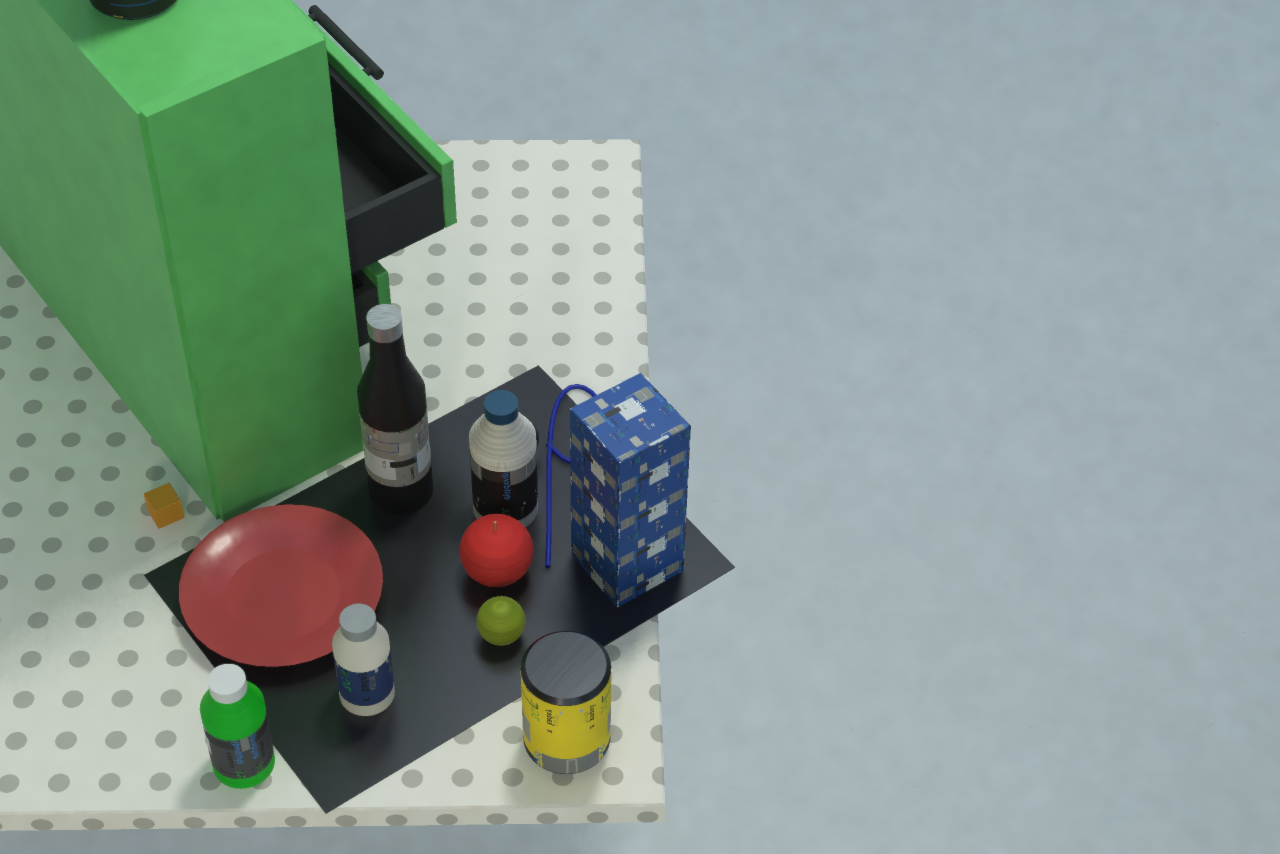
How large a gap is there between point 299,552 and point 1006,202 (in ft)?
5.955

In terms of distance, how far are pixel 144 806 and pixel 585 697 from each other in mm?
382

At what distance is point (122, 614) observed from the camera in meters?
2.016

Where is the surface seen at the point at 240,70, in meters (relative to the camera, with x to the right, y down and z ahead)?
(-0.307, -0.274, 1.753)

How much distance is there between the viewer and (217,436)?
200.2 centimetres

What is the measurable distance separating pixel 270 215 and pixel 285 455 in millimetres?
291

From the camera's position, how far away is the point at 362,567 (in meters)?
2.035

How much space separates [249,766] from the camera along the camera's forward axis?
187.9 cm

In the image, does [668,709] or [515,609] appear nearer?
[515,609]

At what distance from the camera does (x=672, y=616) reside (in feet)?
9.962

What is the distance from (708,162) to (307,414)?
1.667 metres

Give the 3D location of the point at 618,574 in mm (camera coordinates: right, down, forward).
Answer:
(-19, 129, 1992)

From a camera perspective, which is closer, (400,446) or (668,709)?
(400,446)

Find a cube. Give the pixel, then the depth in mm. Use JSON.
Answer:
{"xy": [164, 505], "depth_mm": 2065}

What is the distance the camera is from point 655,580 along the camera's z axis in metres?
2.037

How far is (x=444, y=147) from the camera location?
2425mm

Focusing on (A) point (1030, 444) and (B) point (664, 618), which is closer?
(B) point (664, 618)

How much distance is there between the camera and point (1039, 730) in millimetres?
2928

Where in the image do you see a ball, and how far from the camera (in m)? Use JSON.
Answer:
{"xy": [501, 620], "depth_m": 1.969}
